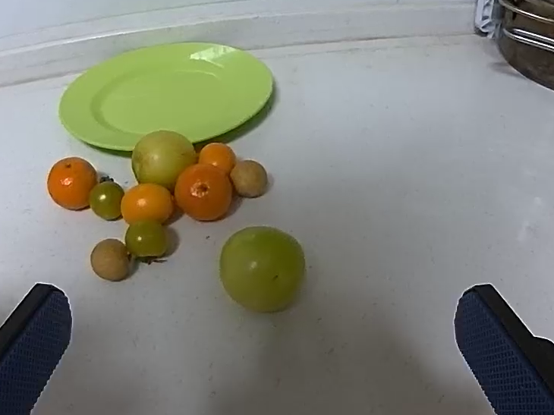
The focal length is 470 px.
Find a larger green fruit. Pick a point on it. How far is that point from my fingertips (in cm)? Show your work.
Where the fingertips would meet: at (267, 276), depth ≈ 12.9 cm
Larger green fruit: at (262, 264), depth ≈ 24.8 cm
Ahead = object depth − fingertip depth = 24.8 − 12.9 = 11.9 cm
Right of the fingertips ≈ -0.1 cm
Down from the fingertips ≈ 2.7 cm
Distance = √(ahead² + right² + down²) = √(11.9² + (-0.1)² + 2.7²) = 12.2 cm
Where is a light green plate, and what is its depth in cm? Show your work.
Position in the image: (195, 89)
Edge pixels: (59, 108), (273, 82)
Apparent size = √((273 − 59)² + (108 − 82)²) = 216 px
Real size ≈ 21.8 cm
Depth = focal length × real size / apparent size = 470 × 21.8 / 216 = 47.4 cm
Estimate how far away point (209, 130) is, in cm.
40.2
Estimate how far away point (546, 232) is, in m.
0.31
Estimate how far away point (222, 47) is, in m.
0.54
